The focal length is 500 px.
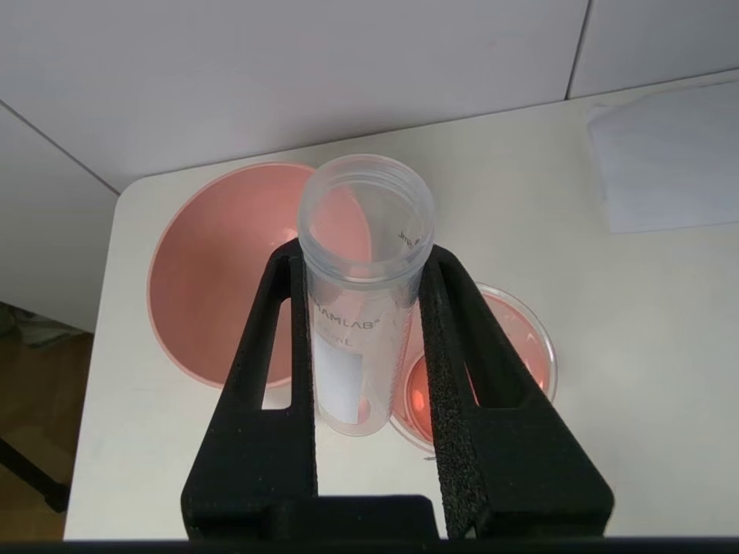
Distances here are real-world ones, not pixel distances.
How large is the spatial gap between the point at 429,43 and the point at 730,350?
0.848ft

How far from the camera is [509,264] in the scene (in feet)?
1.15

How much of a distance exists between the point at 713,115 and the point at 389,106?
0.719ft

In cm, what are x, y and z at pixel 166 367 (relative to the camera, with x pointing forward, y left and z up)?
(37.2, 15.8, -7.0)

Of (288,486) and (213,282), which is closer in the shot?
(288,486)

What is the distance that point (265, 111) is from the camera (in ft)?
1.22

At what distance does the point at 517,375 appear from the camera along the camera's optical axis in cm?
8.6

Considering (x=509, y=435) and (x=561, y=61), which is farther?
(x=561, y=61)

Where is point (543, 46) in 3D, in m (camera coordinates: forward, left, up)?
(0.337, -0.114, 0.152)

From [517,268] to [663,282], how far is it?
0.09 m

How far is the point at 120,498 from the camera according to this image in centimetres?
34.3

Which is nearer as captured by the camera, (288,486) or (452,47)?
(288,486)

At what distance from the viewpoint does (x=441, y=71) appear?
13.81 inches

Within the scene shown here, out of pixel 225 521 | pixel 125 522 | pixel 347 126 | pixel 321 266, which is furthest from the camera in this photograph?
pixel 347 126

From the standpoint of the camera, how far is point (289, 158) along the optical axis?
41.9 cm

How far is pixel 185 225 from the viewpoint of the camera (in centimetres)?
33.2

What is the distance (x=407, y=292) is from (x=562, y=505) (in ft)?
0.20

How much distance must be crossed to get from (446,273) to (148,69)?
0.978 feet

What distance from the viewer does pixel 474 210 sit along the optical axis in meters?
0.37

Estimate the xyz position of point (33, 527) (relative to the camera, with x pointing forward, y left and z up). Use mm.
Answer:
(1147, 830, -620)

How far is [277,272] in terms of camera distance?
0.391 ft

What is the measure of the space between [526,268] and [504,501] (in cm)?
29.6

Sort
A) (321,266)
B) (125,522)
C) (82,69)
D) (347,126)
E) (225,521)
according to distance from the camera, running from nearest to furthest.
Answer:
1. (225,521)
2. (321,266)
3. (82,69)
4. (125,522)
5. (347,126)
